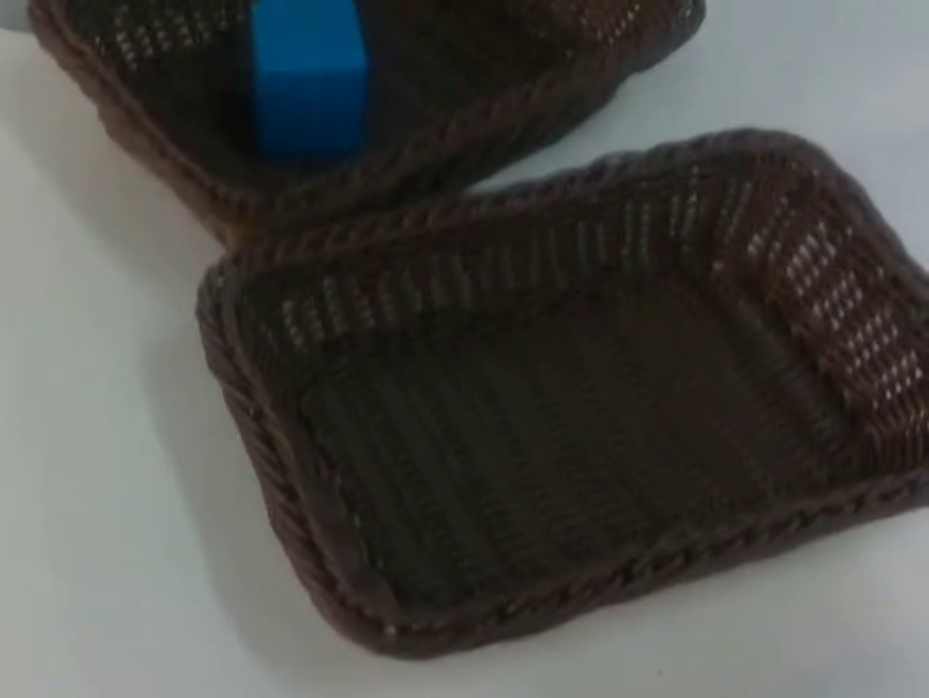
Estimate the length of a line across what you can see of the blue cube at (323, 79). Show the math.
Real span ≈ 5.0 cm
Edge pixels: (255, 79), (365, 79)
Apparent span = 365 - 255 = 110 px
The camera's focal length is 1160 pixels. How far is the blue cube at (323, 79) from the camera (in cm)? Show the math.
Depth = focal length × real span / apparent span = 1160 × 5.0 / 110 = 52.7 cm
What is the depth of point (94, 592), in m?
0.454
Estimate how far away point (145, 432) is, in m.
0.497
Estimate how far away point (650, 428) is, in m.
0.496
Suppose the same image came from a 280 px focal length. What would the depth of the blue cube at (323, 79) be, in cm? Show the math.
Depth = focal length × real span / apparent span = 280 × 5.0 / 110 = 12.7 cm
